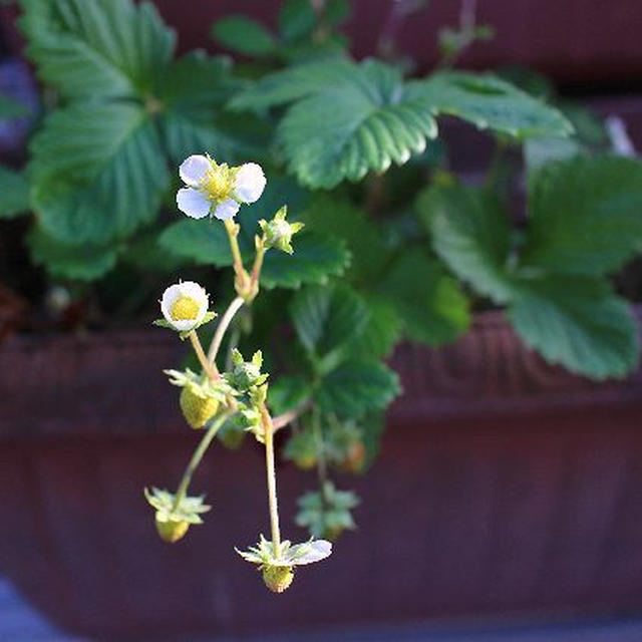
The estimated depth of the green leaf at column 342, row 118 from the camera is 358 mm.
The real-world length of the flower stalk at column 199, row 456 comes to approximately 21 mm.
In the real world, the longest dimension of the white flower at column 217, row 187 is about 16 mm.
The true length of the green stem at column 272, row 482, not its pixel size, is 28 mm.
